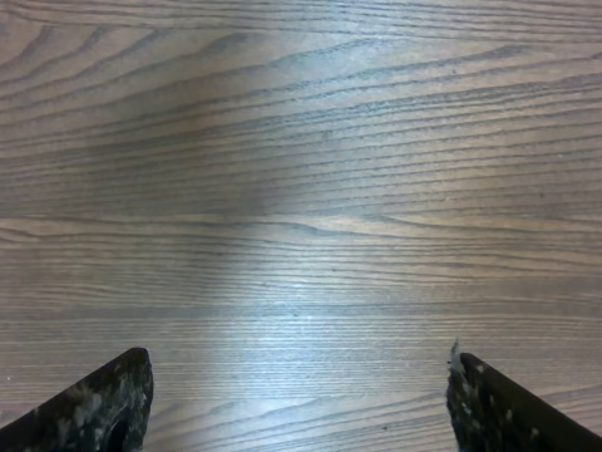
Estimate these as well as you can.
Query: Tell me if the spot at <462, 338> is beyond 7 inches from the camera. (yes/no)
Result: yes
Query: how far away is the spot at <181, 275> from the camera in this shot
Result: approximately 30.3 centimetres
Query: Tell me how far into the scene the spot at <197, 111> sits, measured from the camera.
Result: approximately 26.7 centimetres
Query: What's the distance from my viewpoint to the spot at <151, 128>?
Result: approximately 26.8 centimetres
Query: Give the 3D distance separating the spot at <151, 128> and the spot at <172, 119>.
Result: approximately 1.5 centimetres
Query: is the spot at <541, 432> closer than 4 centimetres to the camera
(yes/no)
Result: no
